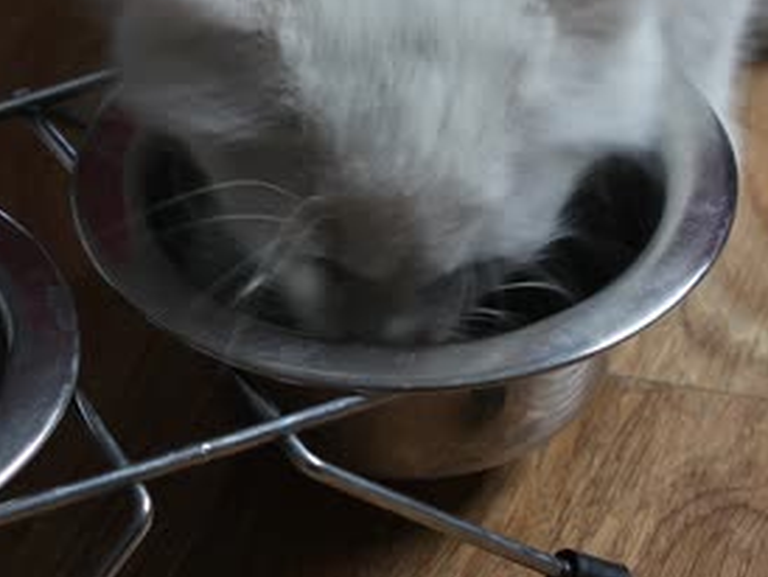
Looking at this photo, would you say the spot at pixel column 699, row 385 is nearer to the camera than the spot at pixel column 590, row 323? No.
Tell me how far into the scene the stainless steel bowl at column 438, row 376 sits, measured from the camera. 551 millimetres.
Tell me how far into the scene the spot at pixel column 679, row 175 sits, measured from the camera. 597 millimetres.
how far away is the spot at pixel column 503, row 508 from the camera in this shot 618 millimetres.
